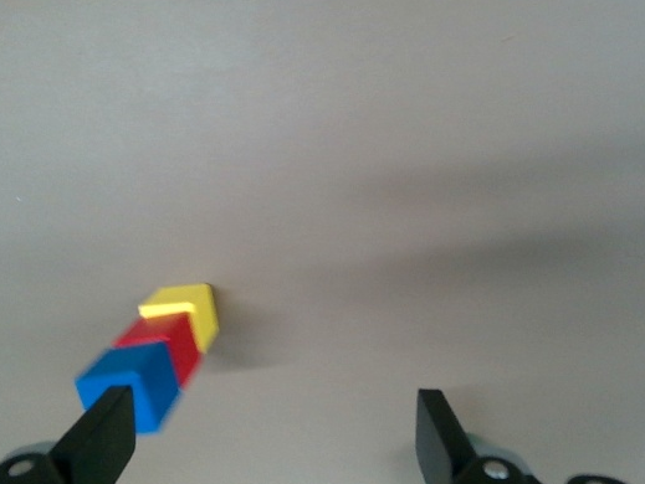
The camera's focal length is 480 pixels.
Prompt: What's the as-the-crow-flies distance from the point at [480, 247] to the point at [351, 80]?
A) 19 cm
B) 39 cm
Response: A

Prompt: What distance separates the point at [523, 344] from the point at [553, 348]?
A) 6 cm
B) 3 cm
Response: B

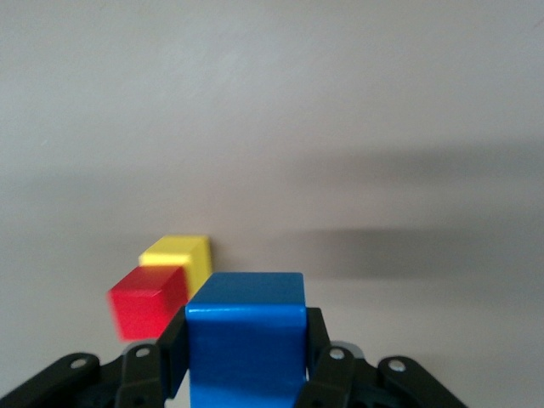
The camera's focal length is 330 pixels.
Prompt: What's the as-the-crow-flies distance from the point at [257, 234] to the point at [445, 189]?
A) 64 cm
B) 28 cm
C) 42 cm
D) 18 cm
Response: D

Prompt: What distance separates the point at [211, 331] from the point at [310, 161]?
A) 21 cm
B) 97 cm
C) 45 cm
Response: A

